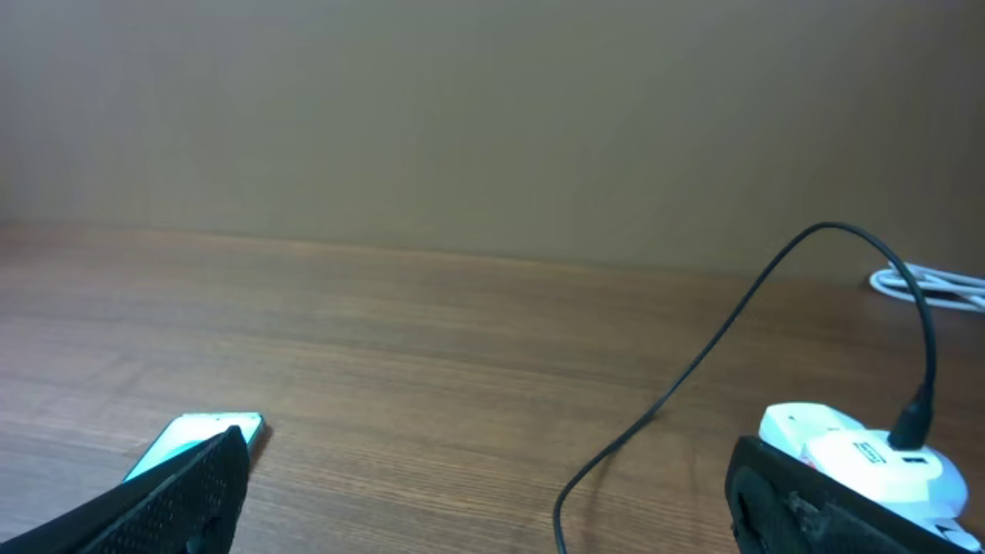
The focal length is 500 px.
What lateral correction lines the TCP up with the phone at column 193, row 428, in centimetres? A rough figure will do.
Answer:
left 21 cm
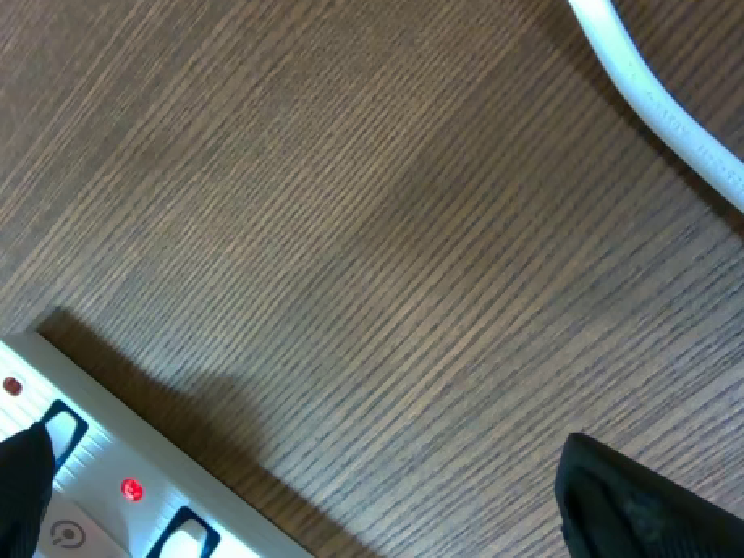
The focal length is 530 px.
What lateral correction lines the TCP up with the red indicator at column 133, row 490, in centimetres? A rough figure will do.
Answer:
left 5 cm
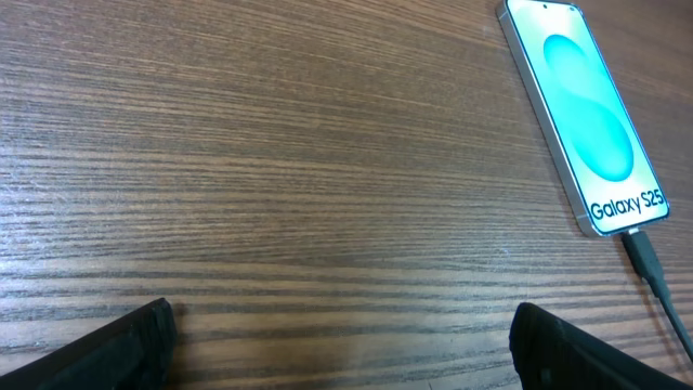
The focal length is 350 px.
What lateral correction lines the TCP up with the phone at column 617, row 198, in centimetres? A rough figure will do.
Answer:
right 14 cm
